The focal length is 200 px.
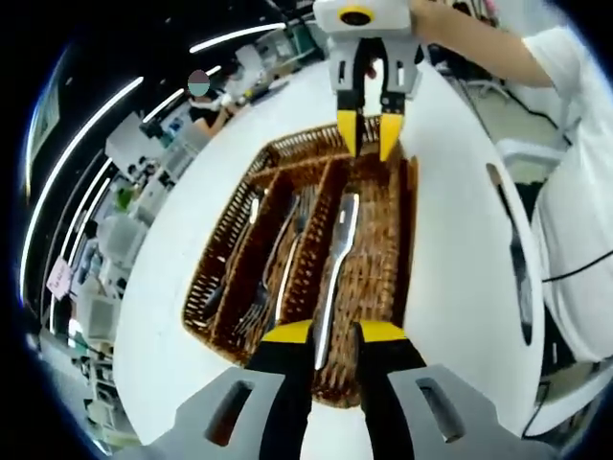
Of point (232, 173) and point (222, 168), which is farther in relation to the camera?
point (222, 168)

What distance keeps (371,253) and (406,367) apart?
0.143m

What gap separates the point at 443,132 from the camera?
0.850 ft

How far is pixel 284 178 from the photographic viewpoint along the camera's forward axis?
11.28 inches

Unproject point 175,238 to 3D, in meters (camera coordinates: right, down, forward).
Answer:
(-0.410, 0.005, 0.439)

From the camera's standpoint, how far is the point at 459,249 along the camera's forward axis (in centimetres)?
16.9

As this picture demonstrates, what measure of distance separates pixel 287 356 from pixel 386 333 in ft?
0.158

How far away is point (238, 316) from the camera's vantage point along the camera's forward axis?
207 millimetres

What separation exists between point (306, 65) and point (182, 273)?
5.937 feet

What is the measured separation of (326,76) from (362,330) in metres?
1.034

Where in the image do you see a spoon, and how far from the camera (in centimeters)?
(214, 300), 23.9 centimeters

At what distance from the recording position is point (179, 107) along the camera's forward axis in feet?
7.257

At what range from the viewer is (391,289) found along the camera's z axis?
13.3 centimetres

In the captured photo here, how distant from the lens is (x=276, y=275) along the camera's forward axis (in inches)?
9.07

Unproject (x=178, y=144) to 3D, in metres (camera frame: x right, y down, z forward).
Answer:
(-1.871, -1.163, 1.855)

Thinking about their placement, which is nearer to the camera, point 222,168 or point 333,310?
point 333,310

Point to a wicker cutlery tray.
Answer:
(401, 251)

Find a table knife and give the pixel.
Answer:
(334,264)

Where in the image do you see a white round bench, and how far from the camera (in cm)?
(458, 287), 15.2 cm

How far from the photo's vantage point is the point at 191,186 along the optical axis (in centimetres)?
60.2

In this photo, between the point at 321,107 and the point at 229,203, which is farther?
the point at 321,107
